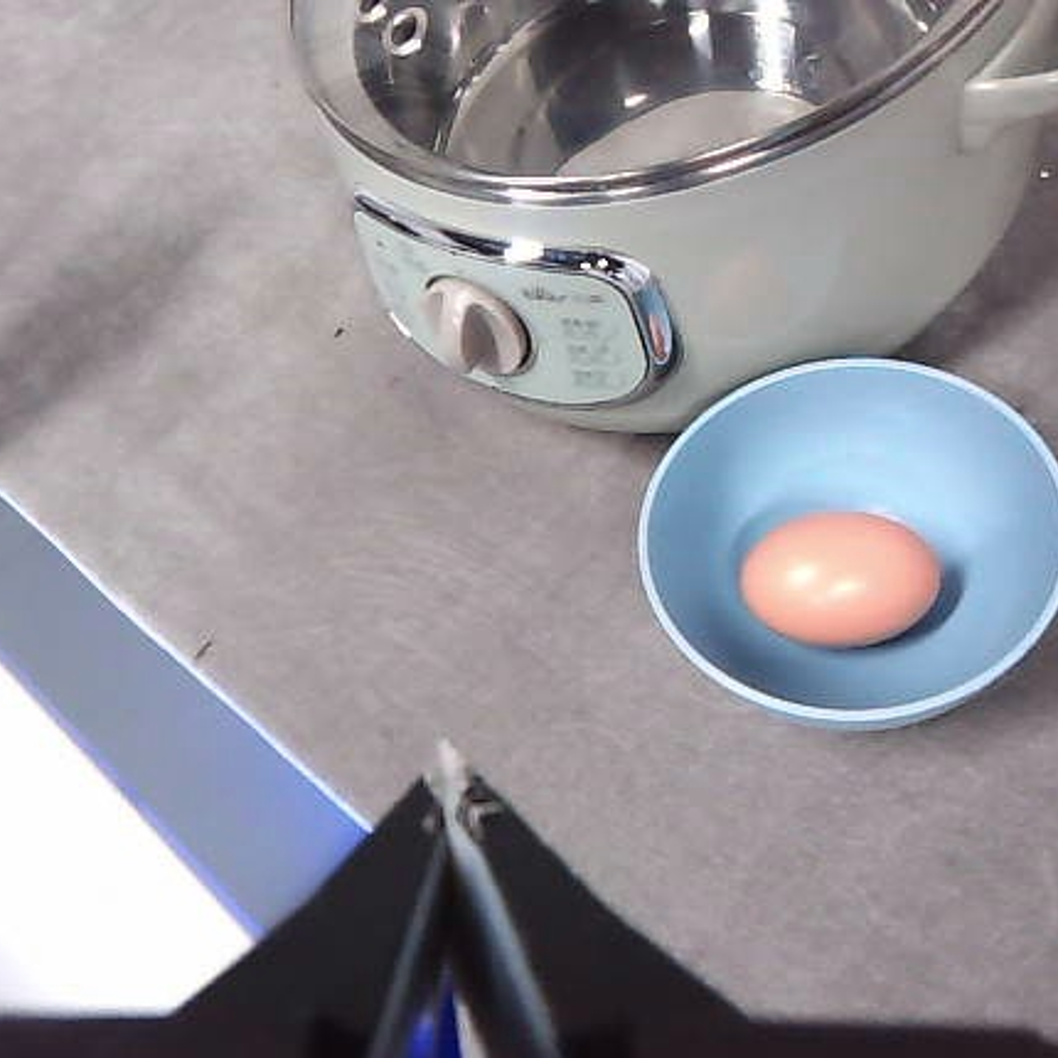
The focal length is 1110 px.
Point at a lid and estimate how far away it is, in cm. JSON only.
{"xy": [500, 99], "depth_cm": 44.5}
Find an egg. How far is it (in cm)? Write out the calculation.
Position in the image: (835, 579)
Edges: (841, 513), (841, 645)
Size in the image = 645 − 513 = 132 px
True size ≈ 4.2 cm
Distance = focal length × true size ÷ size in the image = 1110 × 4.2 ÷ 132 = 35.3 cm
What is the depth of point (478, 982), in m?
0.105
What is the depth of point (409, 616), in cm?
42.3
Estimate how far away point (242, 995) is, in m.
0.081
